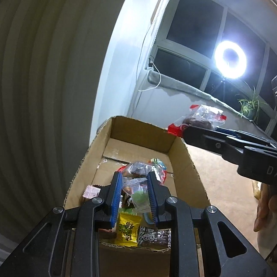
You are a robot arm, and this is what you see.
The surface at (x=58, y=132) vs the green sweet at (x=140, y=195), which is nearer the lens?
green sweet at (x=140, y=195)
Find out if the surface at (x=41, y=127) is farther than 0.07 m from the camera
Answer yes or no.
yes
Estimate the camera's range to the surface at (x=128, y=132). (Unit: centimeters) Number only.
31.6
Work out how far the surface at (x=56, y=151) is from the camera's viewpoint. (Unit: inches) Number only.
7.4
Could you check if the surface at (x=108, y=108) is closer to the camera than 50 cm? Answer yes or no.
yes
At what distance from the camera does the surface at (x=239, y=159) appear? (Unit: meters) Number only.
0.071
